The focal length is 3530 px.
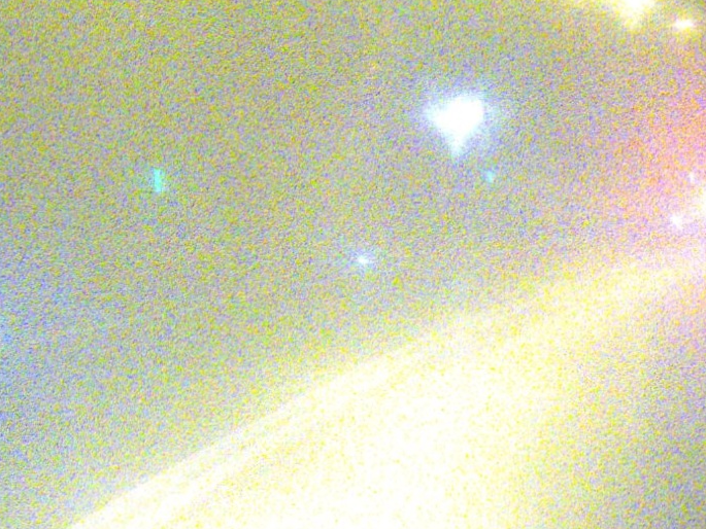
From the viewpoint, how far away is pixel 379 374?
26.4 meters

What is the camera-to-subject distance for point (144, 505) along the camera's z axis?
1600cm

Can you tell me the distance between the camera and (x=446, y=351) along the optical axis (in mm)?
29531

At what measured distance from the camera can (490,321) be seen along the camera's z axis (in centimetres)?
3597

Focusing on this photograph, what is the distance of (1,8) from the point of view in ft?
121
